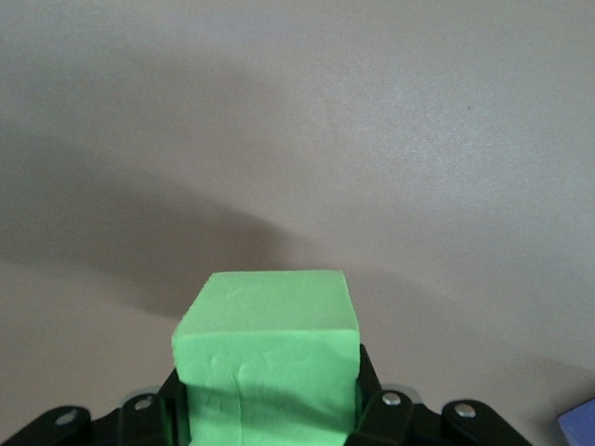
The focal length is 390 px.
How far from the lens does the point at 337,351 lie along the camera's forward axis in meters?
0.121

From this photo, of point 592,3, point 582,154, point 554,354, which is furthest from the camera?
point 554,354

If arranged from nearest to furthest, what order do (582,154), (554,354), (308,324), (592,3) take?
(308,324)
(592,3)
(582,154)
(554,354)

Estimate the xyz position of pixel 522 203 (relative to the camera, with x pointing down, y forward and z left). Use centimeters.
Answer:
(-1.2, 23.0, -13.4)

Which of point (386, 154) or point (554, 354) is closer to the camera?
point (386, 154)

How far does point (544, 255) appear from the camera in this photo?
0.241 m

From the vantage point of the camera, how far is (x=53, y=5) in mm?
188

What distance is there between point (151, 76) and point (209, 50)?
0.107ft

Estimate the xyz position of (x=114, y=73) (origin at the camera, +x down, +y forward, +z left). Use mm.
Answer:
(-76, 198, 93)

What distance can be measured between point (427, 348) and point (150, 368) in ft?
0.586

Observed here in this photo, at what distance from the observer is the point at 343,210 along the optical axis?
22.5 centimetres

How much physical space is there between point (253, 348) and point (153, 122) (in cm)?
14.0

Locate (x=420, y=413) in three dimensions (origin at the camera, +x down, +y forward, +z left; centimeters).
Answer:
(5.5, 11.4, -3.6)

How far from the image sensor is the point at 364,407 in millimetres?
119

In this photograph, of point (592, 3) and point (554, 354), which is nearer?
point (592, 3)

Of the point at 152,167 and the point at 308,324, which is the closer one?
the point at 308,324

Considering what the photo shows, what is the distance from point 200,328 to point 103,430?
36mm

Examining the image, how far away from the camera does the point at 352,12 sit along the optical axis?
19.5 cm

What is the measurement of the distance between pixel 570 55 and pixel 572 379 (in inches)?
8.48

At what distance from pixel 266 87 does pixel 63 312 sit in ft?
0.585

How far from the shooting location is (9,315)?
235 mm

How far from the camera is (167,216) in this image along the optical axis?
221 millimetres

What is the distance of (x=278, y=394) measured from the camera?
12.3cm
